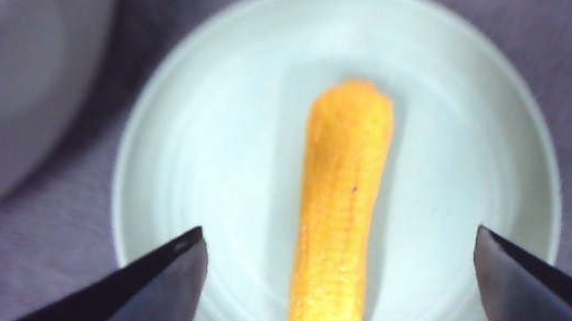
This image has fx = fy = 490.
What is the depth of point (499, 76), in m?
0.235
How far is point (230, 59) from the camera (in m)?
0.236
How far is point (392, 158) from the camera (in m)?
0.248
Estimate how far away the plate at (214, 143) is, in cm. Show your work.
True span ≈ 20.2 cm
Edge pixels: (113, 193), (559, 193)
Span in the image = 559 − 113 = 446 px
Depth = focal length × true span / span in the image = 490 × 20.2 / 446 = 22.2 cm
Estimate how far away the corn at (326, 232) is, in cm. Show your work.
True span ≈ 2.9 cm
Edge pixels: (299, 228), (367, 239)
Span in the image = √((367 − 299)² + (239 − 228)²) = 69 px
Depth = focal length × true span / span in the image = 490 × 2.9 / 69 = 20.6 cm
